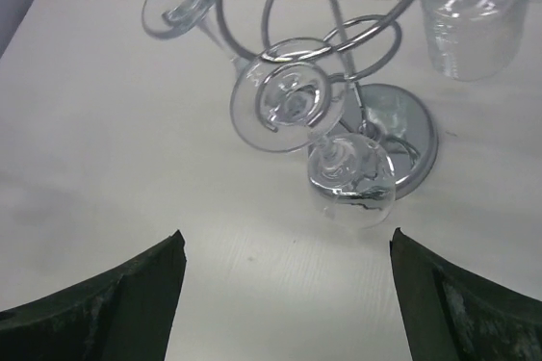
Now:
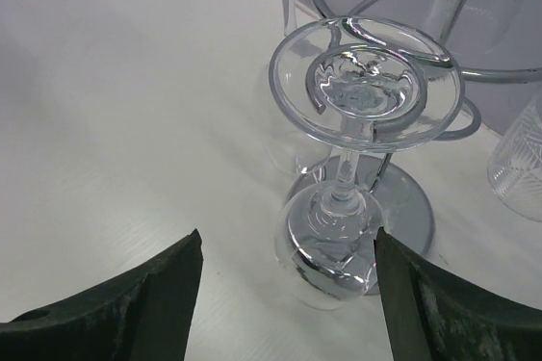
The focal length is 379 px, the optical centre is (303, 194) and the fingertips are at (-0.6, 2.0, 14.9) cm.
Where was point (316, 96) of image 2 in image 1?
[270, 125]
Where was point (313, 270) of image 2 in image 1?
[359, 199]
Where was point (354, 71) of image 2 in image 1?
[284, 92]
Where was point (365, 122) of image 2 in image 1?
[302, 124]
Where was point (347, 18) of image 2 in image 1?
[261, 55]
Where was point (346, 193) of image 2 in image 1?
[330, 150]
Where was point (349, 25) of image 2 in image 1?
[265, 58]
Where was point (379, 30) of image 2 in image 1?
[284, 51]
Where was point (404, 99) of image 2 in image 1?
[319, 93]
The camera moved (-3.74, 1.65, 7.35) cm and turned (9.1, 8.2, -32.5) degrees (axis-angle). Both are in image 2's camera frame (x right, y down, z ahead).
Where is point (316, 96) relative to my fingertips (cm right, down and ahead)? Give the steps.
In image 1: (270, 125)
Lens distortion: small
Corrected for the turn = (270, 125) rotated by (-9.1, -8.2, 32.5) degrees = (244, 160)
Parallax in x = 244 - 316 = -72 px
Pixels from centre = 244 - 303 = -59 px
Depth = (focal length * move right - pixels from centre * move ahead) / parallax = (379 * (-3.74) - (-59) * 7.35) / (-72) = (-1417.46 - (-433.65)) / (-72) = -983.81 / (-72) = 13.7 cm
Right of the camera = (x - centre x) * depth / focal length = (316 - 303) * 13.7 / 379 = 0.5 cm
Down from the camera = (y - centre y) * depth / focal length = (96 - 194) * 13.7 / 379 = -3.5 cm
From the fingertips = (right, down, depth) - fingertips = (0.5, -3.5, 13.7) - (-0.6, 2.0, 14.9) = (1.1, -5.5, -1.2) cm
Between the fingers? no
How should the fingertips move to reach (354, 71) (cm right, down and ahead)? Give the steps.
In image 1: (284, 92)
Lens distortion: small
Corrected for the turn = (284, 92) rotated by (-9.1, -8.2, 32.5) degrees = (274, 142)
Parallax in x = 274 - 354 = -80 px
Pixels from centre = 274 - 303 = -29 px
Depth = (focal length * move right - pixels from centre * move ahead) / parallax = (379 * (-3.74) - (-29) * 7.35) / (-80) = (-1417.46 - (-213.15)) / (-80) = -1204.31 / (-80) = 15.1 cm
Right of the camera = (x - centre x) * depth / focal length = (354 - 303) * 15.1 / 379 = 2.0 cm
Down from the camera = (y - centre y) * depth / focal length = (71 - 194) * 15.1 / 379 = -4.9 cm
From the fingertips = (right, down, depth) - fingertips = (2.0, -4.9, 15.1) - (-0.6, 2.0, 14.9) = (2.6, -6.9, 0.2) cm
Between the fingers? no
